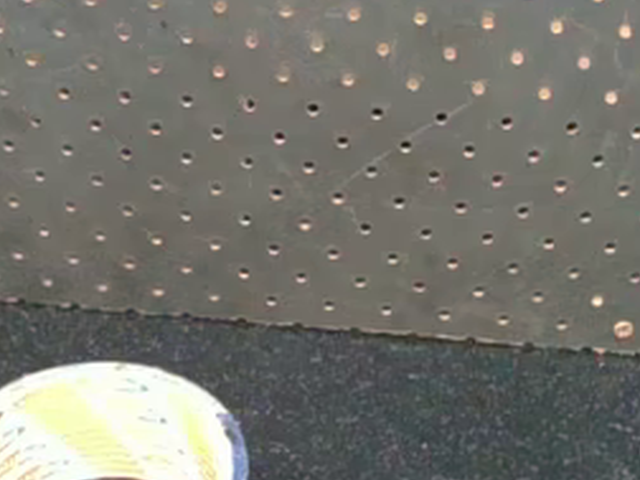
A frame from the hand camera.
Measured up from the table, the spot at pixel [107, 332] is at 0.00 m.
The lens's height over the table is 0.23 m.
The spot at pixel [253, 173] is 0.07 m above the table.
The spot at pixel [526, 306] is 0.02 m above the table.
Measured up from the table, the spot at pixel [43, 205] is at 0.05 m.
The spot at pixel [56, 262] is 0.02 m above the table.
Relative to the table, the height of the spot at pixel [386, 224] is 0.06 m.
